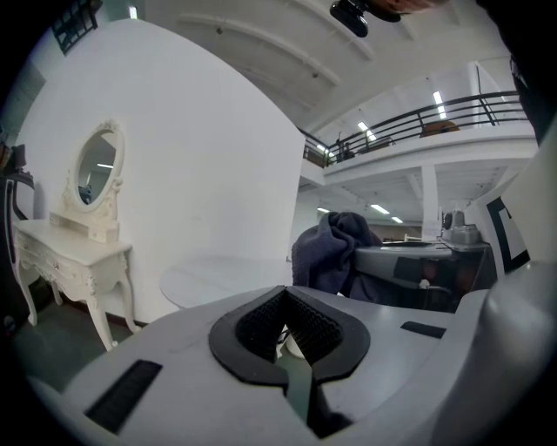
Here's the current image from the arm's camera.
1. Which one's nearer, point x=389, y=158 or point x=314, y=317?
point x=314, y=317
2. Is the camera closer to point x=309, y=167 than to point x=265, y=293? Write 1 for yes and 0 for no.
0
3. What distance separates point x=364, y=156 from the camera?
2.18 m
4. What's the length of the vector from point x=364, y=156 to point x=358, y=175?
0.40 m
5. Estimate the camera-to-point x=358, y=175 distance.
2.35 m
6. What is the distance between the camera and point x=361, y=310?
0.06 m
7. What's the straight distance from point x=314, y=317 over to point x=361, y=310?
0.03 m
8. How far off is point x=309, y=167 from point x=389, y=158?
1.67 m
